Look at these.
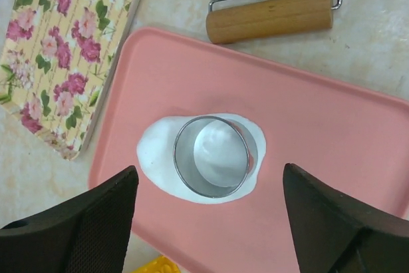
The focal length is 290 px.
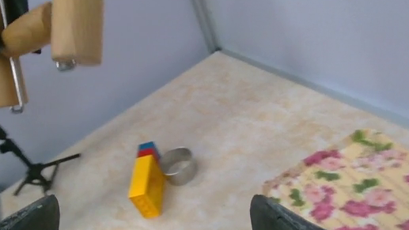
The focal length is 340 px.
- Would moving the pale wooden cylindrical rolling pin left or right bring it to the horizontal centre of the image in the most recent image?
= right
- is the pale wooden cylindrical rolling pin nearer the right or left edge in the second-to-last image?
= right
